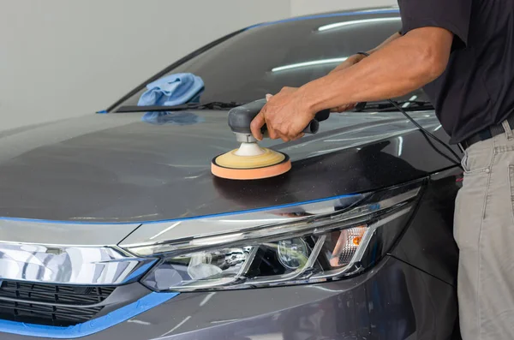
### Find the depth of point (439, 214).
Estimated at 196.6 centimeters.

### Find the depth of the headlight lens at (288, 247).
Estimated at 180.2 centimeters.

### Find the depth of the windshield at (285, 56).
Estimated at 285.2 centimeters.

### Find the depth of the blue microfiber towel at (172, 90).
Estimated at 284.4 centimeters.

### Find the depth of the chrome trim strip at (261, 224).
Estimated at 178.1 centimeters.

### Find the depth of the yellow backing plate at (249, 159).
Estimated at 196.3 centimeters.

